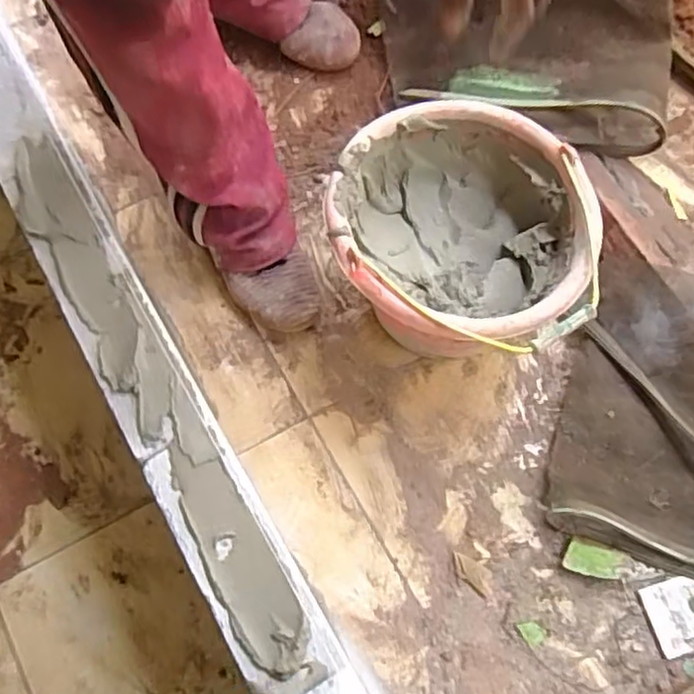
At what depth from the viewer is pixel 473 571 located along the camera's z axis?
29.68 inches

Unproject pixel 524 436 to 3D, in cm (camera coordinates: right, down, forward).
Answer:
(22.4, 11.3, 82.8)

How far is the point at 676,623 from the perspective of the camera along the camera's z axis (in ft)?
2.38

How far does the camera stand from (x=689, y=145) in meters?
1.04

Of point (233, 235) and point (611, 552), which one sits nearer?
point (611, 552)

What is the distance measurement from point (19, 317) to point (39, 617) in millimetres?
382

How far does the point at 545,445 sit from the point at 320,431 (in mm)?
279

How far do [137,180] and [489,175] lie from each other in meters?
0.50

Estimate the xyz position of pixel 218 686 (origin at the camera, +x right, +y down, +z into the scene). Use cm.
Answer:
(-13.7, 36.6, 71.5)

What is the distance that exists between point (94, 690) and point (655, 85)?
1.07 m

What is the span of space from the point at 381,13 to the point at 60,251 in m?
0.67

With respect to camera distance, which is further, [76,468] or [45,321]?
[45,321]

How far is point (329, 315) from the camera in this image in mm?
899

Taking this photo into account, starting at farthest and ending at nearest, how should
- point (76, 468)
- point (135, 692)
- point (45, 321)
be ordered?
point (45, 321) > point (76, 468) > point (135, 692)

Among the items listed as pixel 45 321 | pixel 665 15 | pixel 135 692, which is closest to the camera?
pixel 135 692

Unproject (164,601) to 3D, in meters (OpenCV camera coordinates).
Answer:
(-0.203, 0.288, 0.758)

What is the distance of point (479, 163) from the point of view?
0.84m

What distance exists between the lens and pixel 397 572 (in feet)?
2.49

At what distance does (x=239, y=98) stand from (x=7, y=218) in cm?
41.9

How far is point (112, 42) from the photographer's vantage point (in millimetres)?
617

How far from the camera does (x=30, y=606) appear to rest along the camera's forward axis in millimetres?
755

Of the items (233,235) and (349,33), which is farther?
(349,33)

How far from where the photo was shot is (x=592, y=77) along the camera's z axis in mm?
1016
